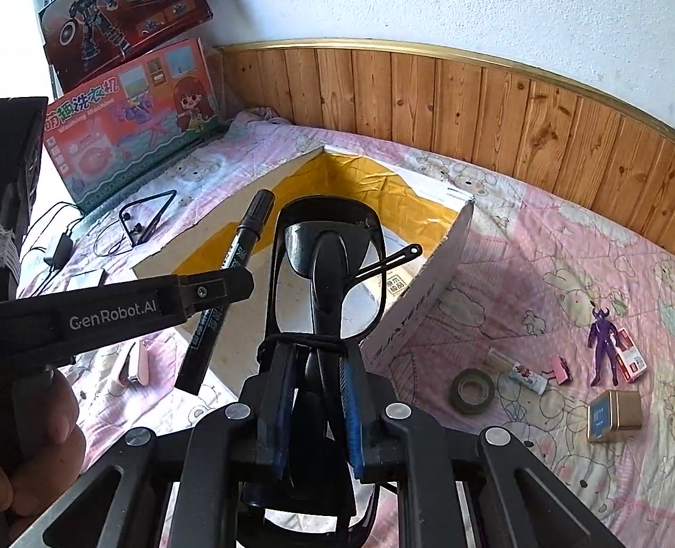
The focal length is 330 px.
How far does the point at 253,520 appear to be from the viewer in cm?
8.0

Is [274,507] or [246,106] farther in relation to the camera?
[246,106]

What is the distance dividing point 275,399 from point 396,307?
0.522 feet

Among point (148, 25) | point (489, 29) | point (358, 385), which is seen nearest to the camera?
point (358, 385)

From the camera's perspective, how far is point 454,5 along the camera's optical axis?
0.381 metres

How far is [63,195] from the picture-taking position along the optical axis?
0.627 meters

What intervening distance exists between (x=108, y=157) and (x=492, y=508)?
2.750ft

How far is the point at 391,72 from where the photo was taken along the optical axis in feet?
1.764

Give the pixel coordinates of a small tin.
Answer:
[614, 416]

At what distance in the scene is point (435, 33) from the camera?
438 mm

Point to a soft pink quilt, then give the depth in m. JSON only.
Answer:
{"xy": [555, 243], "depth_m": 0.421}

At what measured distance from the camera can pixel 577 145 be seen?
16.86 inches

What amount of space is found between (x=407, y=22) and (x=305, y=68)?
265 mm

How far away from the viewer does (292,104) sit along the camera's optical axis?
0.713m

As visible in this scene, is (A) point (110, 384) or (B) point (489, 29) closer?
(A) point (110, 384)

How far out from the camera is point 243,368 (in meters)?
0.322

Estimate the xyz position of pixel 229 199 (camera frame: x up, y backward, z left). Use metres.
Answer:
(0.083, -0.343, 0.118)

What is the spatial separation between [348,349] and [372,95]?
24.54 inches

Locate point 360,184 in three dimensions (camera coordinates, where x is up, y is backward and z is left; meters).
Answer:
(0.116, -0.417, -0.031)
